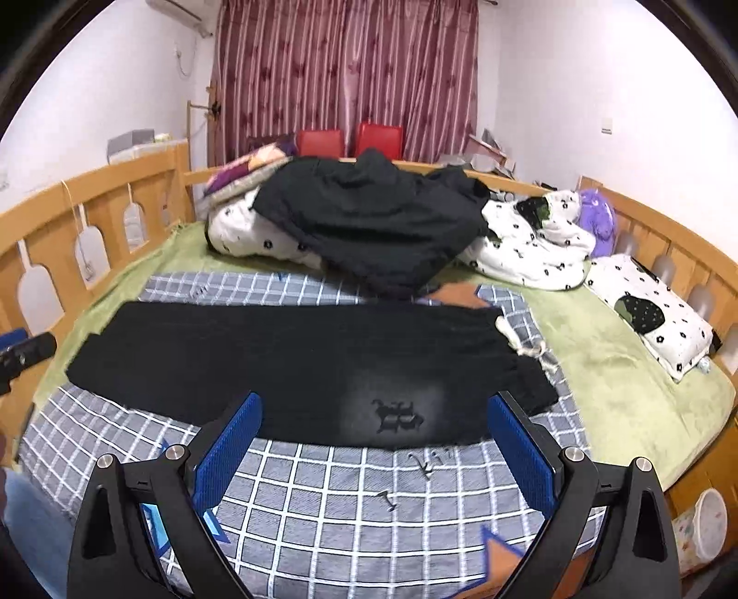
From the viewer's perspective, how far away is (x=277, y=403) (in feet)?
1.231

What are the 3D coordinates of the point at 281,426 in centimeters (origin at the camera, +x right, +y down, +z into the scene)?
(-12.5, 15.2, 35.1)

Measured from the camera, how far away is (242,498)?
262 mm

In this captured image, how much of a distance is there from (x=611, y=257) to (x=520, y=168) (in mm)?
1262

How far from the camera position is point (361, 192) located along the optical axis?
64.2 centimetres

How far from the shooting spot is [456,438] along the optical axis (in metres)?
0.349

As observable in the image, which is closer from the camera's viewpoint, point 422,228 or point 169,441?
point 169,441

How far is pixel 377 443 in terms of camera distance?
13.46 inches

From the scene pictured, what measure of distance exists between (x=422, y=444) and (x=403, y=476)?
0.169 feet

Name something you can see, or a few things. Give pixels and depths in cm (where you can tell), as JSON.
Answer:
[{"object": "black pants", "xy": [300, 364], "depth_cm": 44.1}, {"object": "grey-blue checked blanket", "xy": [323, 498], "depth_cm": 28.2}, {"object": "large dark green-black garment", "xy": [369, 221], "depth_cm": 61.7}, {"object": "pale drawstring", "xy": [505, 329], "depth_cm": 51.3}, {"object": "wooden-railed bed", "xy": [56, 203]}, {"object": "purple plush toy", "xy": [598, 221], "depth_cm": 95.8}]

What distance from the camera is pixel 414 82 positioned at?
1797 millimetres

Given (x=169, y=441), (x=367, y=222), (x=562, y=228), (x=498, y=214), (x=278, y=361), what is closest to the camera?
(x=169, y=441)

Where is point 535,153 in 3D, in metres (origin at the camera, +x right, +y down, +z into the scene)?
(1.162, -1.159, 1.562)

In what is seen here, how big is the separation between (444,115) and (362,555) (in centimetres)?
275.0

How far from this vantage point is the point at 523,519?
0.822ft

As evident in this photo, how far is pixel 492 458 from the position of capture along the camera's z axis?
0.333m

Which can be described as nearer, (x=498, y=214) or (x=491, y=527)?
(x=491, y=527)

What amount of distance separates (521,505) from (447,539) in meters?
0.110
